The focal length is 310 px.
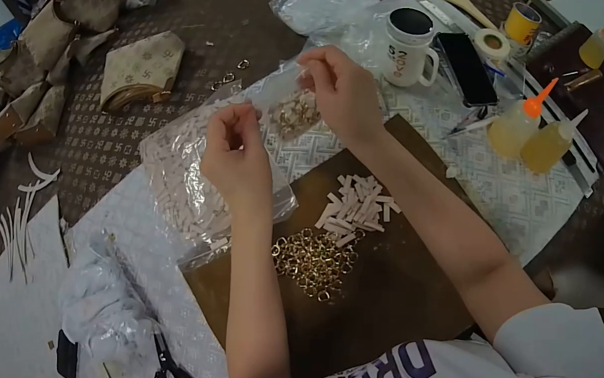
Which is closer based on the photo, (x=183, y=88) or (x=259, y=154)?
(x=259, y=154)

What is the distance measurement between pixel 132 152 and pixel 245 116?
379mm

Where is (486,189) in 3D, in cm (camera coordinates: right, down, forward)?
(31.4, -0.1, 45.9)

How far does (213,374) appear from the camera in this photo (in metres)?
0.408

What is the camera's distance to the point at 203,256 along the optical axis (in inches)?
18.26

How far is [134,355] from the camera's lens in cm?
42.3

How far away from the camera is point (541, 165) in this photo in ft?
1.459

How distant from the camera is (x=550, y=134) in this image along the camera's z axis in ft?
1.264

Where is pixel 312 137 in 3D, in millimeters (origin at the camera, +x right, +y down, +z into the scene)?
(18, -88, 523)

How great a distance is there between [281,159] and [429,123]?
10.55 inches

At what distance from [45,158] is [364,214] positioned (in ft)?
2.686

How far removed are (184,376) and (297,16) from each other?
28.41 inches

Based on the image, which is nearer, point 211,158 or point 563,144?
point 211,158

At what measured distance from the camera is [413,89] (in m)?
0.538

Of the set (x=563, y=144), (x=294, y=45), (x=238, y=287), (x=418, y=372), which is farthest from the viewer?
(x=294, y=45)

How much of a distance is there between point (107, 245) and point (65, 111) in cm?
49.2

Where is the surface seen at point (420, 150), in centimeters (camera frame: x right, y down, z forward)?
(19.5, -6.5, 48.0)

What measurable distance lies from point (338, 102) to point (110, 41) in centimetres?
87.2

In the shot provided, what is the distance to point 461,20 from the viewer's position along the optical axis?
587 mm

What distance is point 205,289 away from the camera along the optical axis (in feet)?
1.455

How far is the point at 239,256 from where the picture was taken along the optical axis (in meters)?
0.337

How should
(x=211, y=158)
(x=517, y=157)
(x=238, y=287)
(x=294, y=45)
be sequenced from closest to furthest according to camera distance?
(x=211, y=158) < (x=238, y=287) < (x=517, y=157) < (x=294, y=45)

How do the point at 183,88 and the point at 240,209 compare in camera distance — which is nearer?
the point at 240,209
